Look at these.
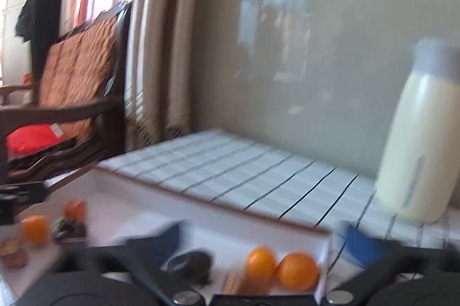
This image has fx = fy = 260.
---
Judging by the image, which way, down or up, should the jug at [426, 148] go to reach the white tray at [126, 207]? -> down
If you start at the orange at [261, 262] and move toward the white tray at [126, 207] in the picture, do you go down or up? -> up
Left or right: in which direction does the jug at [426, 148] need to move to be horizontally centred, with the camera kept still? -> left
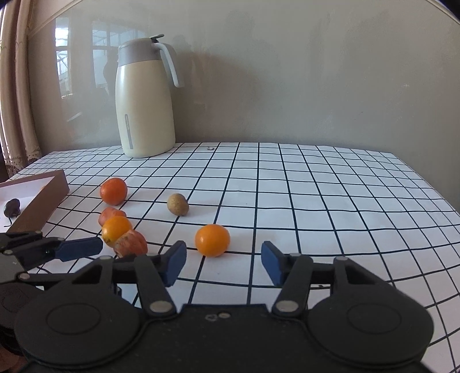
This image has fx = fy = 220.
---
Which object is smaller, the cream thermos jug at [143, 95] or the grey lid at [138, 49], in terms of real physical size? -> grey lid
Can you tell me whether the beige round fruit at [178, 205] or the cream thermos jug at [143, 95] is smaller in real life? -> beige round fruit
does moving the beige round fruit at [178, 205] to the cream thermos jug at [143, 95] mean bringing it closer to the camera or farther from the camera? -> farther
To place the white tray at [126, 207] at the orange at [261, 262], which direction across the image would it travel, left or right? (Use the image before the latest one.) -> right
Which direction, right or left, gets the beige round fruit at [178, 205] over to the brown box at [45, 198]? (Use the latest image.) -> left
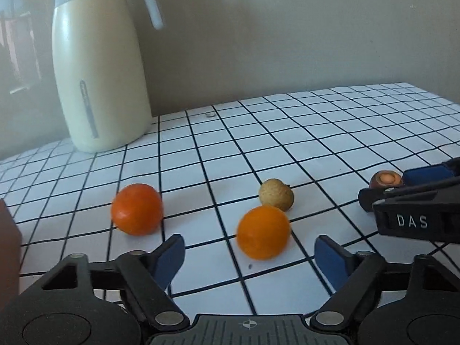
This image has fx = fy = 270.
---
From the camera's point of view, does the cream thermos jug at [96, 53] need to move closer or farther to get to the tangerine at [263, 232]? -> closer
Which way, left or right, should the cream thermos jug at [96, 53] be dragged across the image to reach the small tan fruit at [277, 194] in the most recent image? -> right
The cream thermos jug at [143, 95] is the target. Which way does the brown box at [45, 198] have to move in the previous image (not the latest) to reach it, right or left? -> right
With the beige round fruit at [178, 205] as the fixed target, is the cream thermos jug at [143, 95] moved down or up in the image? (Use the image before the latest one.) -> down
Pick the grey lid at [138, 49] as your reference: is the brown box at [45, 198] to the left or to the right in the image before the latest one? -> left
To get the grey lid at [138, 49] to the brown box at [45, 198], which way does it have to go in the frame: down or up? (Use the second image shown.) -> down
